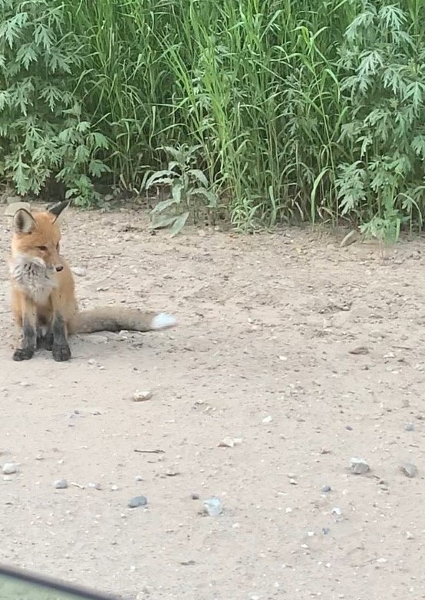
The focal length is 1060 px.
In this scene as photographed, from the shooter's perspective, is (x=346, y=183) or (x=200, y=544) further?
(x=346, y=183)

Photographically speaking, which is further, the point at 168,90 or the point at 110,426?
the point at 168,90

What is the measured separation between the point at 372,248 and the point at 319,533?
3.27 m

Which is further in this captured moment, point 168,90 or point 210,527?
point 168,90

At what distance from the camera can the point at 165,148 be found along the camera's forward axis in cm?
696

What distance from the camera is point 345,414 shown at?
13.8 ft

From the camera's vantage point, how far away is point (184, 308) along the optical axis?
216 inches

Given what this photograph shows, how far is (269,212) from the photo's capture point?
6797 mm

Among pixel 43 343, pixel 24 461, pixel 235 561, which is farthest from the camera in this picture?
pixel 43 343

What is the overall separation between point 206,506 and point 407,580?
0.70m

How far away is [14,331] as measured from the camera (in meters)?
5.12

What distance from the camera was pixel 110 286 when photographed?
584 cm

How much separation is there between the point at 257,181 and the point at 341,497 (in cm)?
349

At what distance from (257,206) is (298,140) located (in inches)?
19.0

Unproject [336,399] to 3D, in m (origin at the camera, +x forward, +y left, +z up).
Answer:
(4.35, -0.50, -0.40)

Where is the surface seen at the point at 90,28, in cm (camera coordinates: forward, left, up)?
(725, 85, 188)

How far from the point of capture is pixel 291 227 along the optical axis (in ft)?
22.3

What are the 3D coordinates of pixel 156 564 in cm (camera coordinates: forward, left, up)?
(313, 16, -77)

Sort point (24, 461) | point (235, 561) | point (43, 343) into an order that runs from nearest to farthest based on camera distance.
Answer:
point (235, 561)
point (24, 461)
point (43, 343)

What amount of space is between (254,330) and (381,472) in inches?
60.7

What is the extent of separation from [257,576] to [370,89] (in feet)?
12.7

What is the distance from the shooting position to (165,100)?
7.28 metres

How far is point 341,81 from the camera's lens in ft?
21.1
